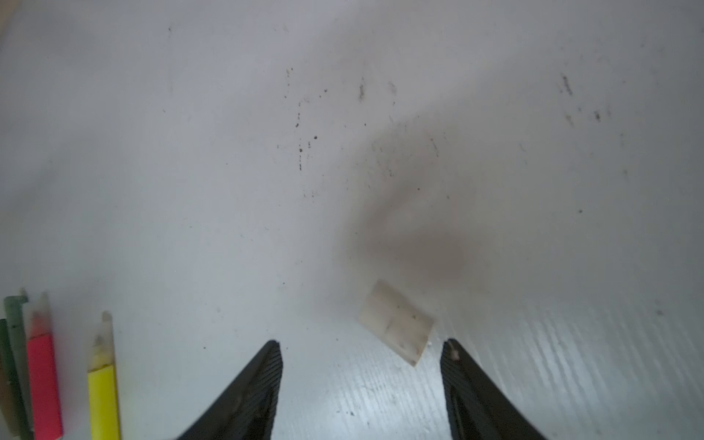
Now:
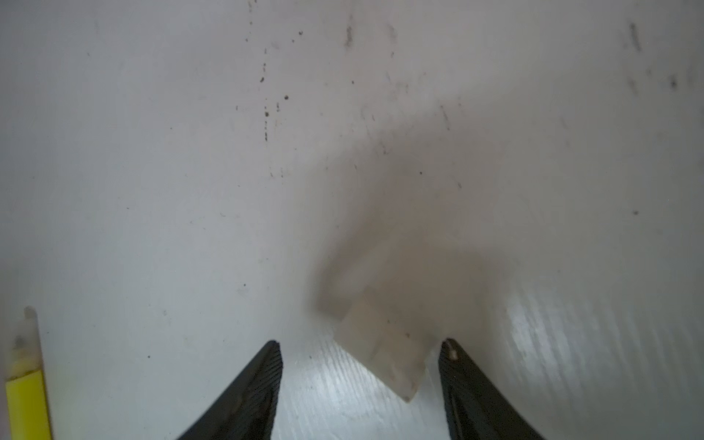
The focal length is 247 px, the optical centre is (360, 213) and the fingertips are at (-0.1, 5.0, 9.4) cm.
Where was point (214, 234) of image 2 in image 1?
[259, 244]
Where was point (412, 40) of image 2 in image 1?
[408, 92]
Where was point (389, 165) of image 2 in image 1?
[394, 184]
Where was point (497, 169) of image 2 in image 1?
[475, 182]
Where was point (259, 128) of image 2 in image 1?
[294, 160]
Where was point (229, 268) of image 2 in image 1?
[271, 271]
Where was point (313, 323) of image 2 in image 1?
[338, 312]
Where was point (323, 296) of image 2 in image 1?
[346, 289]
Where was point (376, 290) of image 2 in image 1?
[387, 282]
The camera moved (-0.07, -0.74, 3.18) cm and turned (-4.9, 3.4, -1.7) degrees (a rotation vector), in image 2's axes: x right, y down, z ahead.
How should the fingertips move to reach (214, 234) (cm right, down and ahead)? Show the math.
Match in image 1: (259, 244)
Lens distortion: small
Without the rotation = (259, 244) rotated by (4.9, -3.4, 1.7) degrees = (242, 220)
Shift in x = 242 - 214 = 28 px
Pixels from centre = 242 - 360 = -118 px
Depth = (focal length · move right - pixels from centre · move ahead) / shift = (247 · (-0.07) - (-118) · 3.18) / 28 = (-17.29 - (-375.24)) / 28 = 357.95 / 28 = 12.8 cm
Right of the camera = (x - centre x) · depth / focal length = (214 - 360) · 12.8 / 247 = -7.6 cm
Down from the camera = (y - centre y) · depth / focal length = (234 - 213) · 12.8 / 247 = 1.1 cm
Offset = (right, down, depth) - fingertips = (-7.6, 1.1, 12.8) - (-0.1, 5.0, 9.4) = (-7.5, -3.9, 3.4) cm
Would the fingertips close on that exact spot? no
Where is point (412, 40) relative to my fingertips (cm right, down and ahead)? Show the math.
Match in image 1: (408, 92)
Lens distortion: small
Without the rotation = (408, 92) rotated by (4.9, -3.4, 1.7) degrees = (399, 67)
Shift in y = 67 - 40 = 27 px
Pixels from centre = 67 - 213 = -146 px
Depth = (focal length · move down - pixels from centre · move ahead) / shift = (247 · (-0.74) - (-146) · 3.18) / 27 = (-182.78 - (-464.28)) / 27 = 281.5 / 27 = 10.4 cm
Right of the camera ≈ 2.2 cm
Down from the camera ≈ -6.8 cm
Offset = (right, down, depth) - fingertips = (2.2, -6.8, 10.4) - (-0.1, 5.0, 9.4) = (2.3, -11.8, 1.0) cm
Would the fingertips close on that exact spot? no
